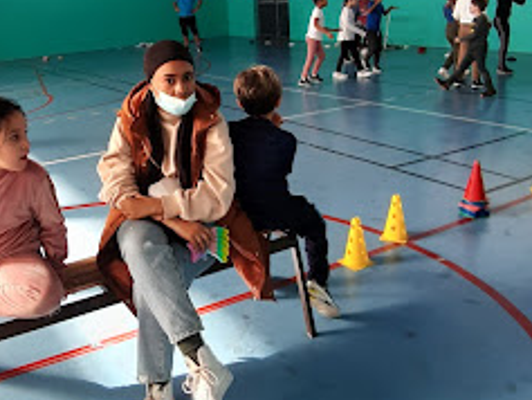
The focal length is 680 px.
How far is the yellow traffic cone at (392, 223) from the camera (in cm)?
460.2
